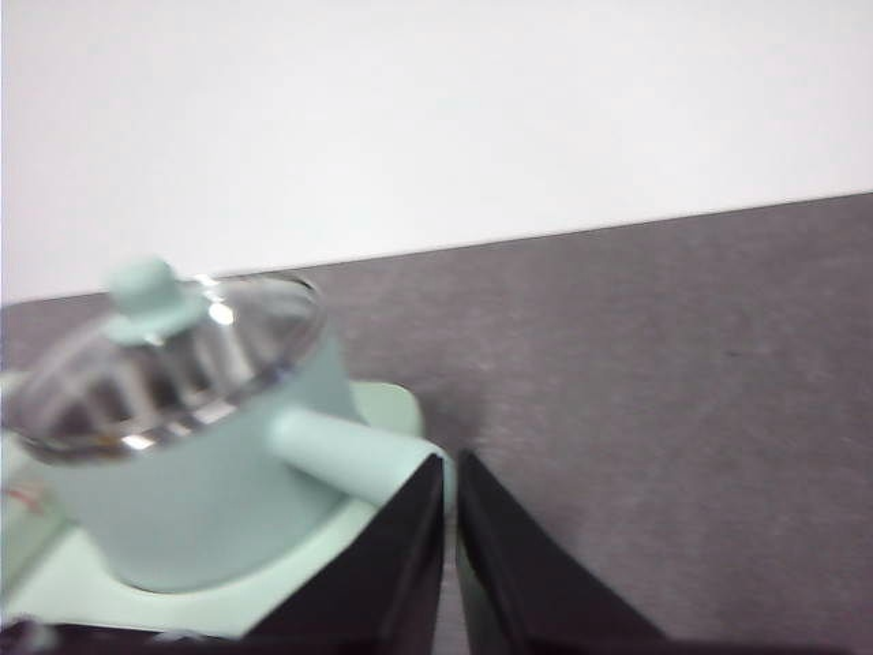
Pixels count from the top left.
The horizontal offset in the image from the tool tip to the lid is 0.142 metres to the left.
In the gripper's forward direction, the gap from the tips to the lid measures 0.165 metres.
